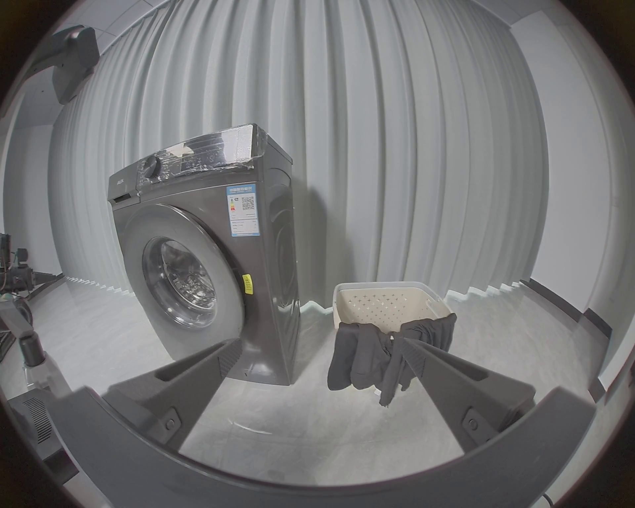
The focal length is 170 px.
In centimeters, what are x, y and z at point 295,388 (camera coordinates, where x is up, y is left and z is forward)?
(-52.3, 8.7, 55.8)

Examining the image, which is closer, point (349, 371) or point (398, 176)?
point (349, 371)

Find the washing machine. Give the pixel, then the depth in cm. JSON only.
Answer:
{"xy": [206, 250], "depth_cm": 33.8}

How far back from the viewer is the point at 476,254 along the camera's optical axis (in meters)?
0.918

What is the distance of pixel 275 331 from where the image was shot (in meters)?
0.451

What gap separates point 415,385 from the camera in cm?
52.1

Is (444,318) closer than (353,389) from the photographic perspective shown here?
Yes

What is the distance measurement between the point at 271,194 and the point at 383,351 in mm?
496

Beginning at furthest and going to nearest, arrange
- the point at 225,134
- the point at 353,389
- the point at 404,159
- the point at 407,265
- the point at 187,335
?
the point at 407,265, the point at 404,159, the point at 353,389, the point at 187,335, the point at 225,134

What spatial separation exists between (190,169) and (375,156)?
2.523 ft

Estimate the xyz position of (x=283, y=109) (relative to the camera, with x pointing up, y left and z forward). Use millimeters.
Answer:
(682, 162, 661)

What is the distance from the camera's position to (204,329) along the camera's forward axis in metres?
0.454

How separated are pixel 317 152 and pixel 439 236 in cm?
86.7

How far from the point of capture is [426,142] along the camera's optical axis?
742 millimetres

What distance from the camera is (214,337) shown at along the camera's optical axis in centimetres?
44.6

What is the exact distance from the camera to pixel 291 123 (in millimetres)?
705

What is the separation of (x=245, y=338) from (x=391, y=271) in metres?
0.834

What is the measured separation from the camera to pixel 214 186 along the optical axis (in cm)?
32.0
